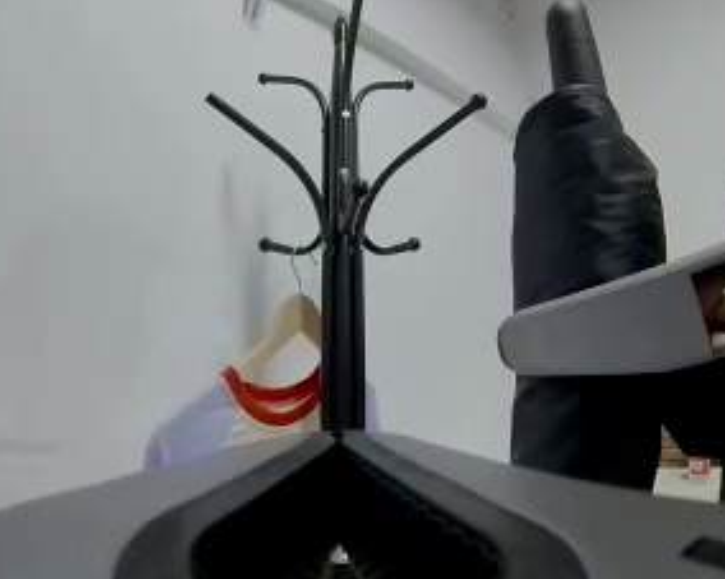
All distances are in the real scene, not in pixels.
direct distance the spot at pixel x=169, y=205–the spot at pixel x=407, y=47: 972 millimetres.
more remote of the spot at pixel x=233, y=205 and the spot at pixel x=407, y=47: The spot at pixel x=407, y=47.
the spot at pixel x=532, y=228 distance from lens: 168 millimetres.
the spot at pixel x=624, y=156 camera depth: 146 millimetres.
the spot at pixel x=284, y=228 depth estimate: 816 millimetres.
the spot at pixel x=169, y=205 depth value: 660 millimetres.
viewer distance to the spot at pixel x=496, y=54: 1603 millimetres.
